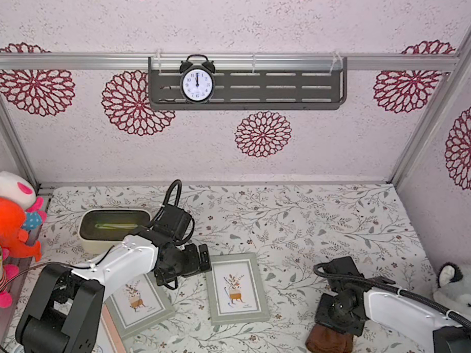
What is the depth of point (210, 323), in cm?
93.6
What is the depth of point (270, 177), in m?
1.275
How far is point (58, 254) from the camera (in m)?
1.070
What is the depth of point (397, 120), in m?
1.113
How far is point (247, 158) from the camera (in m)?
1.220
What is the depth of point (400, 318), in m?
0.586
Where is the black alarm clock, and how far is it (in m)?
(197, 72), 0.906 m
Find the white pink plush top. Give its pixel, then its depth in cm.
(13, 186), 96.1 cm
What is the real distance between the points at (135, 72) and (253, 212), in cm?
52.5
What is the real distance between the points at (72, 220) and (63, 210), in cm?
5.8
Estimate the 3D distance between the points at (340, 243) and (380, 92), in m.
0.429
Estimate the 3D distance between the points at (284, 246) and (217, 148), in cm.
36.9
